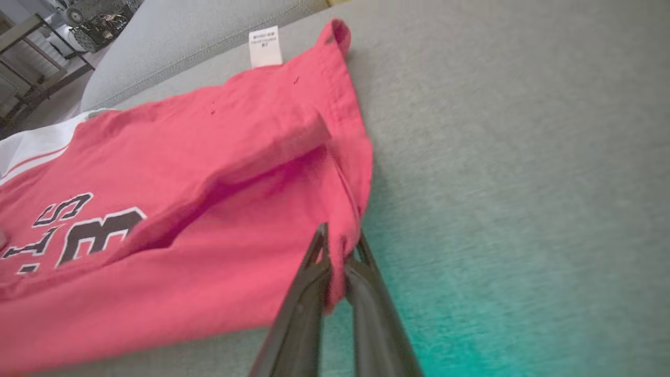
[request] Can you tell whether the white care label is broader than 1 centimeter? Return JSON.
[reply] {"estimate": true}
[request] Estimate the distance from the camera to the garment located at (164, 220). In cm, please. Round it. Return JSON.
[reply] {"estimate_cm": 13}
